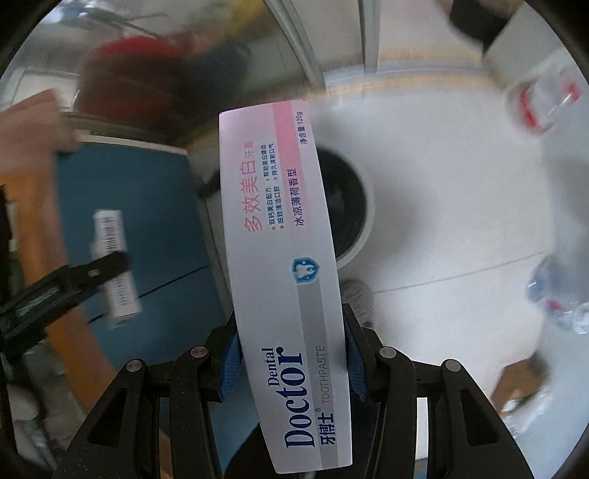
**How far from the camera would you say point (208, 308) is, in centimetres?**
approximately 63.3 centimetres

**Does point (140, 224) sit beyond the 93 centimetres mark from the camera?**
nope

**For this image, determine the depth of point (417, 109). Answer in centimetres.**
approximately 46.5 centimetres

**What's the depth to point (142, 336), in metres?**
approximately 0.384 metres

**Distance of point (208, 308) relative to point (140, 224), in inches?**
approximately 12.5 inches

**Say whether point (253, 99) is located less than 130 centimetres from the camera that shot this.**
yep

